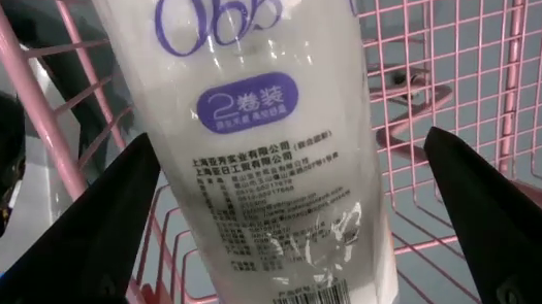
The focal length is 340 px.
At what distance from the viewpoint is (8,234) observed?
0.632m

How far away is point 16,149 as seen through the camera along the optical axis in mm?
653

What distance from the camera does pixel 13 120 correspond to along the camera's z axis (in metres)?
0.581

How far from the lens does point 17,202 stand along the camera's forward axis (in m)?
0.617

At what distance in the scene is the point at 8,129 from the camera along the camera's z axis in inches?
23.75

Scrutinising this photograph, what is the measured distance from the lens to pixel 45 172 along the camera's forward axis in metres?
0.607

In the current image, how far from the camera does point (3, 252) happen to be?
2.115 feet

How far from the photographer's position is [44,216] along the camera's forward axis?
2.071 feet

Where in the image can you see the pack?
(290,142)
